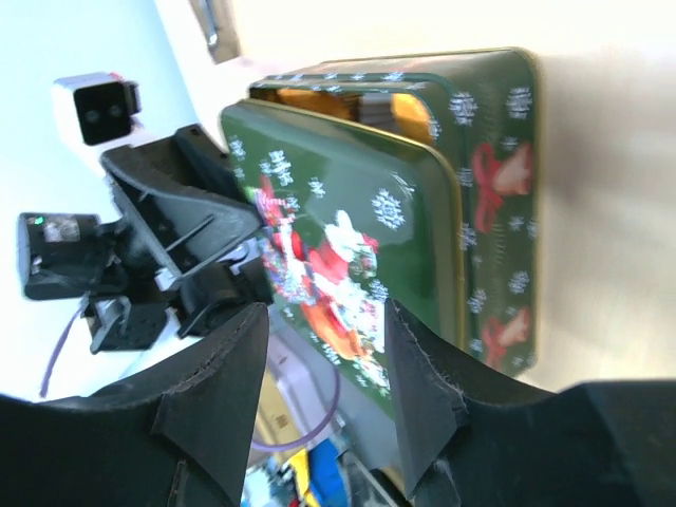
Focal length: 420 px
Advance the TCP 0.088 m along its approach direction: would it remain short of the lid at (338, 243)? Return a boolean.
False
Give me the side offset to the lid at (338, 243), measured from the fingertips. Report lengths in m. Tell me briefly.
It's 0.005 m to the right.
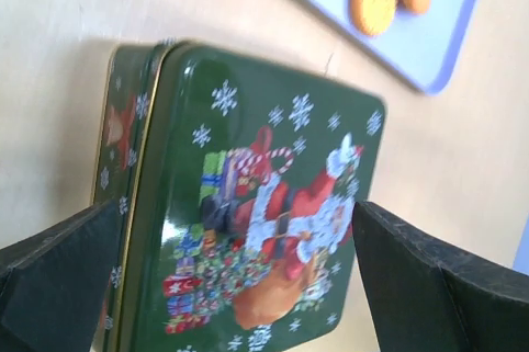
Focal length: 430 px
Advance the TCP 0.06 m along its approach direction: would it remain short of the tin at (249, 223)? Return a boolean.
False
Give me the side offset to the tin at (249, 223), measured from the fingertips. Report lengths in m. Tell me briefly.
It's 0.005 m to the right.
